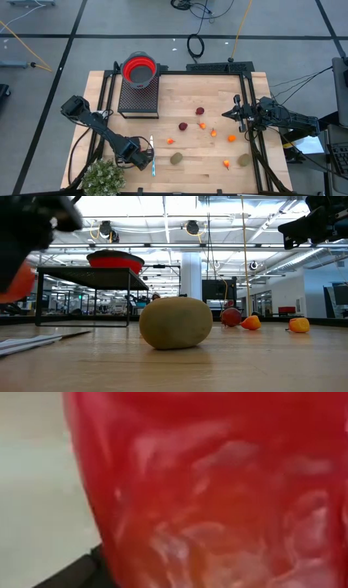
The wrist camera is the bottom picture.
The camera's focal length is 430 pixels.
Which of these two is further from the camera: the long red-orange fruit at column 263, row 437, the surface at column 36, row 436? The surface at column 36, row 436.
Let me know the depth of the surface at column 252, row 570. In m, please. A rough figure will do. 0.06m.
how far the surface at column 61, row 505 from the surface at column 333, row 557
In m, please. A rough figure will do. 0.13m.
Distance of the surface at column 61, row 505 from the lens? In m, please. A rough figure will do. 0.17m.
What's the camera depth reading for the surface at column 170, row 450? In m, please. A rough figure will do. 0.06m.
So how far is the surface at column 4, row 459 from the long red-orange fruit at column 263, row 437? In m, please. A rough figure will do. 0.12m.
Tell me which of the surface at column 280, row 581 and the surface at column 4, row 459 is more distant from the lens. The surface at column 4, row 459.
